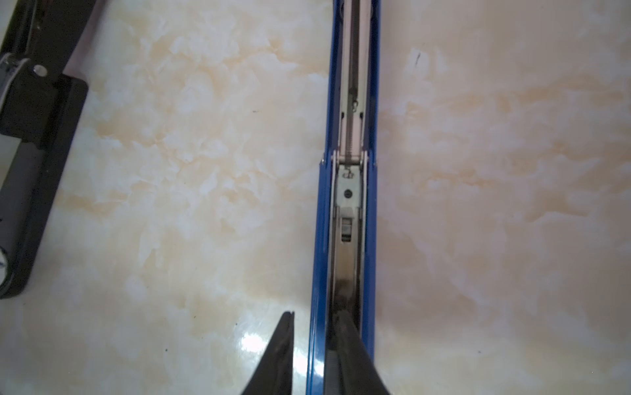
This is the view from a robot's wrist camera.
Camera-to-point at (x=80, y=250) range? Round it. Reply in plain English.
Its depth is about 0.15 metres.
If I'm looking through this camera, how far away is the point at (x=306, y=328)? Round it. Reply in plain English.
0.13 metres or so.
Where along the depth axis is the point at (x=268, y=352), counting from the camera? Round it. Reply in plain English.
The point at (x=268, y=352) sits about 0.07 metres away.
At what distance from the camera does the point at (x=473, y=98) appear? Round it. Reply in plain English.
The depth is 0.12 metres.
Estimate the distance from the camera to the point at (x=191, y=160). Round it. Reply in plain English.
Somewhere near 0.14 metres.
